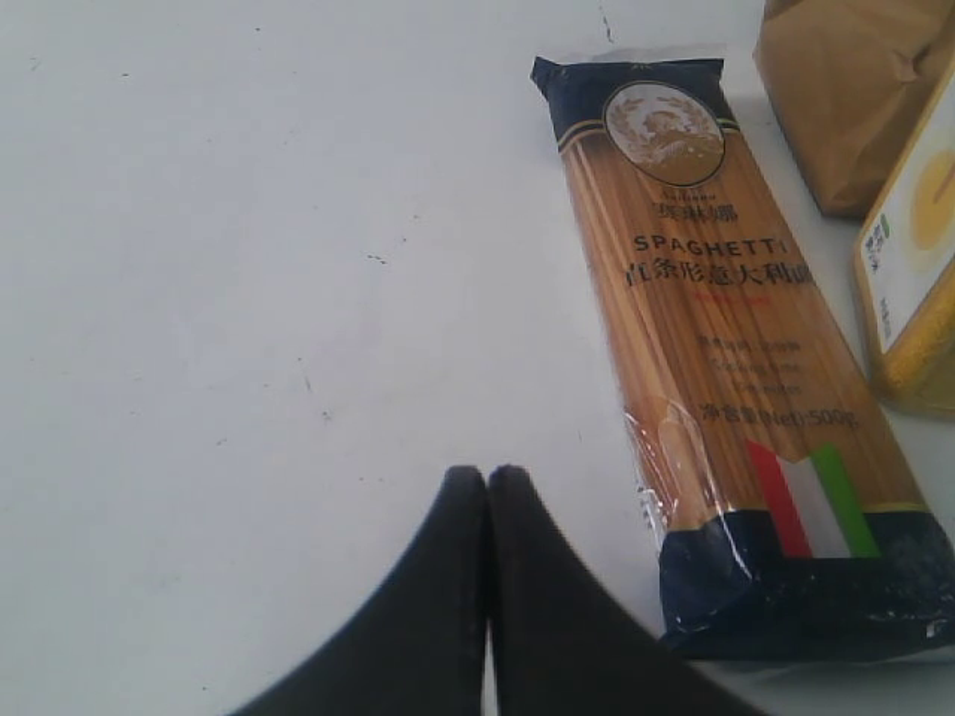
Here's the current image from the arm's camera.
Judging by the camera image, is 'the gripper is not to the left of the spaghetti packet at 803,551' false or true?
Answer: False
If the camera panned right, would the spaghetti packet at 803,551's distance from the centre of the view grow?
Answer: No
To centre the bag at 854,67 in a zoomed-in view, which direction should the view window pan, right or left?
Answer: Right
